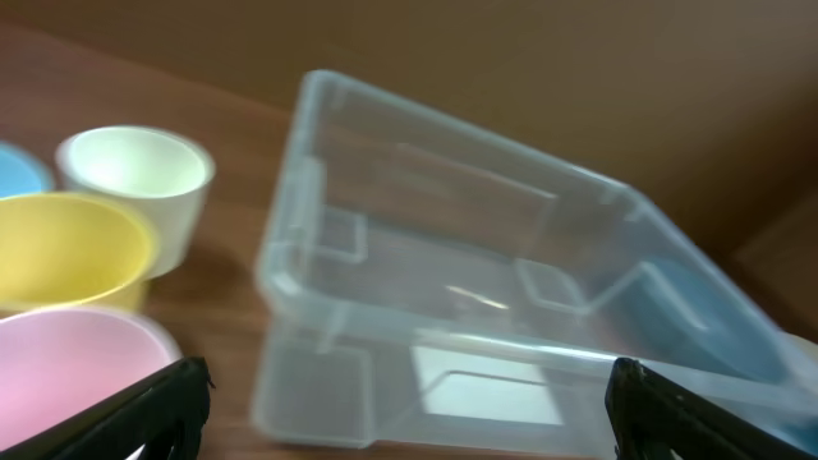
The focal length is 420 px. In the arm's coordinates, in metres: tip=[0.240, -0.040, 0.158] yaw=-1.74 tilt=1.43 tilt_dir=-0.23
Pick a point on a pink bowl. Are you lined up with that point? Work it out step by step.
Pink bowl: at (78, 352)
Spot straight below the gripper: below the picture
Gap right in the picture ~ -0.103 m
Gap up in the picture ~ 0.052 m
Picture right, in the arm's axes = (cos(yaw), sin(yaw)) = (cos(-1.74), sin(-1.74)) = (-0.168, -0.986)
Picture up, in the arm's axes = (-sin(yaw), cos(yaw)) = (0.986, -0.168)
Move = gap right * picture right + gap up * picture up = -0.103 * (-0.168, -0.986) + 0.052 * (0.986, -0.168) = (0.069, 0.093) m
Goal = tip + move = (0.240, -0.040) + (0.069, 0.093) = (0.309, 0.053) m
Distance to move = sqrt(0.069**2 + 0.093**2) = 0.116 m
Lined up (within 0.02 m)? 0.116 >= 0.02, so no
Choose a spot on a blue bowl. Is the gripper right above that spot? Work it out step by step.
Blue bowl: at (23, 173)
Spot straight below the gripper: below the picture
Gap right in the picture ~ -0.208 m
Gap up in the picture ~ 0.172 m
Picture right, in the arm's axes = (cos(yaw), sin(yaw)) = (cos(-1.74), sin(-1.74)) = (-0.168, -0.986)
Picture up, in the arm's axes = (-sin(yaw), cos(yaw)) = (0.986, -0.168)
Move = gap right * picture right + gap up * picture up = -0.208 * (-0.168, -0.986) + 0.172 * (0.986, -0.168) = (0.205, 0.176) m
Goal = tip + move = (0.240, -0.040) + (0.205, 0.176) = (0.445, 0.136) m
Distance to move = sqrt(0.205**2 + 0.176**2) = 0.270 m
Lined up (within 0.02 m)? 0.270 >= 0.02, so no
